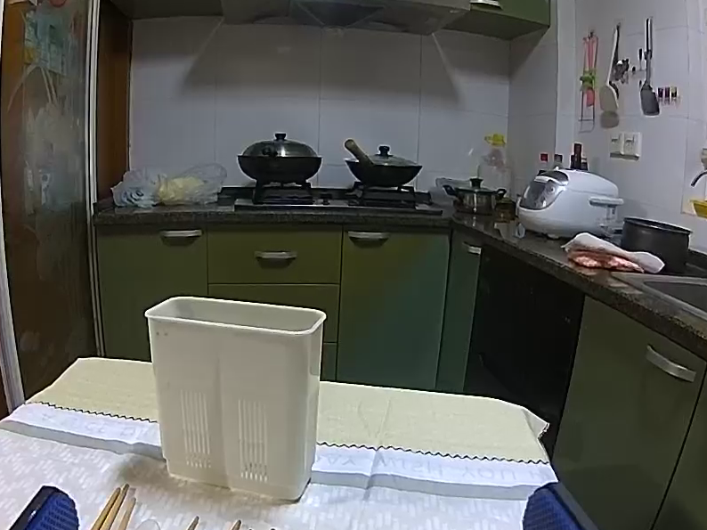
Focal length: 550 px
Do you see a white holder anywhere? Yes
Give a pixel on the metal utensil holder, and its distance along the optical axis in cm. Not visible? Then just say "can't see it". can't see it
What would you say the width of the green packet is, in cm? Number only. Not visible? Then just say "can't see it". can't see it
